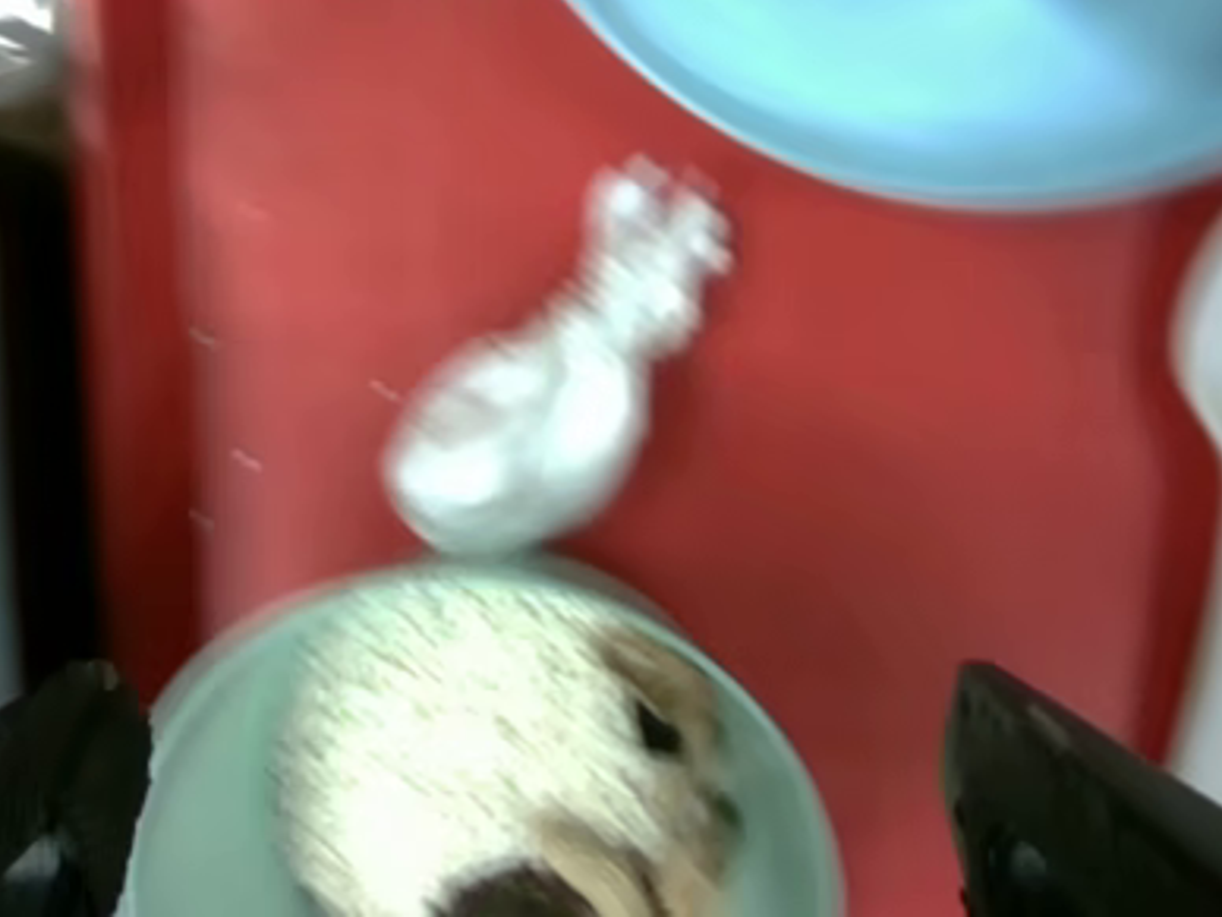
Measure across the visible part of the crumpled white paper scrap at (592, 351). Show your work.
Real span ~ 8.1 cm
Edges: (432, 543), (714, 208)
Span in pixels = sqrt((714 - 432)**2 + (543 - 208)**2) = 438 px
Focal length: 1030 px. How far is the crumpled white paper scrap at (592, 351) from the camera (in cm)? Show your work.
Depth = focal length * real span / span in pixels = 1030 * 8.1 / 438 = 19.0 cm
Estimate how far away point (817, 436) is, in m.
0.199
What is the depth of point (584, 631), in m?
0.203
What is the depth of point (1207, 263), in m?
0.186
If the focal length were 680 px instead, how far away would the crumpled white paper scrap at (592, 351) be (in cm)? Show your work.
Depth = focal length * real span / span in pixels = 680 * 8.1 / 438 = 12.6 cm
